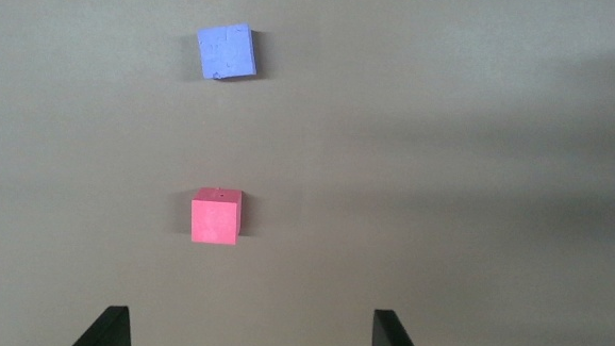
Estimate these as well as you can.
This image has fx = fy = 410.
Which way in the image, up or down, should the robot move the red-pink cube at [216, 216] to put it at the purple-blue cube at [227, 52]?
up
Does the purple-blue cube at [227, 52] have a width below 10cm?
yes
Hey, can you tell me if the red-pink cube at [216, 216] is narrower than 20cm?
yes
